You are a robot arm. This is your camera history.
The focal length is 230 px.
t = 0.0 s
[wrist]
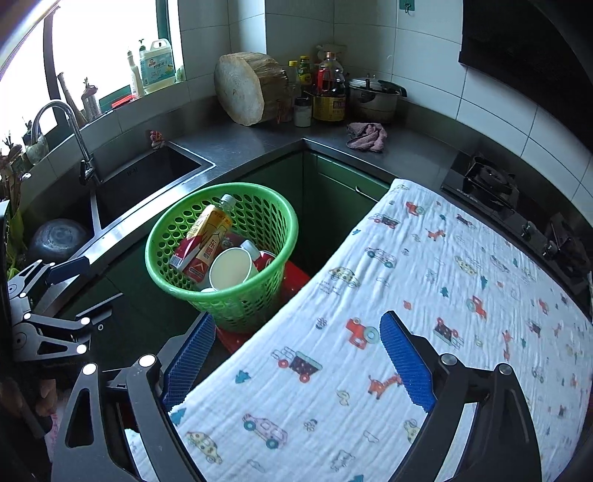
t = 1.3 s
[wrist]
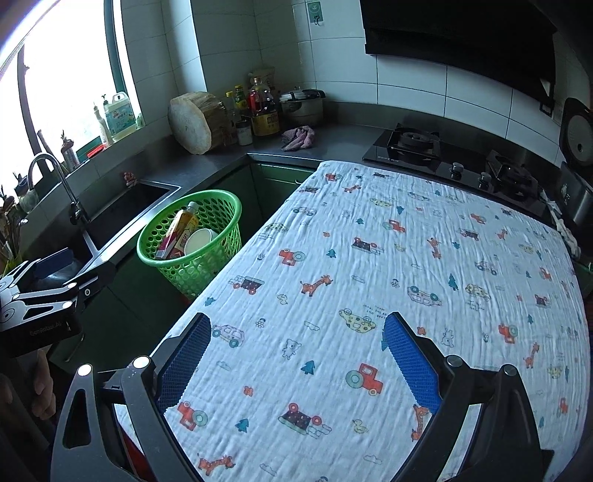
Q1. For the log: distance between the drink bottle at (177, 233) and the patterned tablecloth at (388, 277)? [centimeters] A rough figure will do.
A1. 47

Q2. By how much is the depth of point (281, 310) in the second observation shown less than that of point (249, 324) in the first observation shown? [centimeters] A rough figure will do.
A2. 13

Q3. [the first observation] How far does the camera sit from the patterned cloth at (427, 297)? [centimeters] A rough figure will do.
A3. 29

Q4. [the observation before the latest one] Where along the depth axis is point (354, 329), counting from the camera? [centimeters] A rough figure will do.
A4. 26

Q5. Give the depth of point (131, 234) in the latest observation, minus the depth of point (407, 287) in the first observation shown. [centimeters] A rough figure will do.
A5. 23

